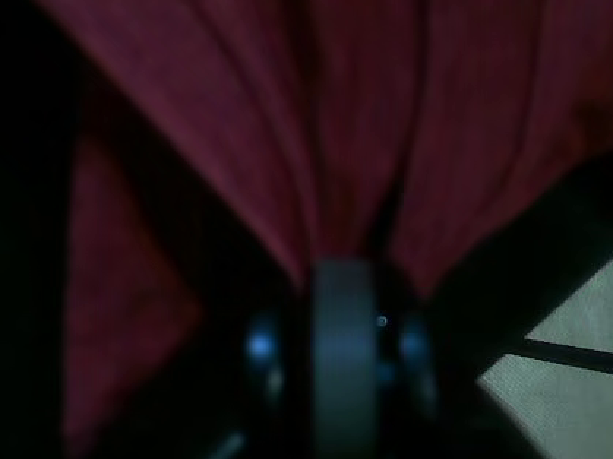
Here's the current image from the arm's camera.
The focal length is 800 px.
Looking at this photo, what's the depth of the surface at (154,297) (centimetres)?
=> 11.0 centimetres.
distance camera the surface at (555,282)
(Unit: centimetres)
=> 18.7 centimetres.
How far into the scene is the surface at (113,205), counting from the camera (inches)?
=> 4.3 inches.
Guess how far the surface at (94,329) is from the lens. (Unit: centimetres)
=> 11.0 centimetres.
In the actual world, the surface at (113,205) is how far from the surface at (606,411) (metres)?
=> 1.155 metres.
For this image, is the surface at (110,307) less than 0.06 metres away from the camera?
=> No.
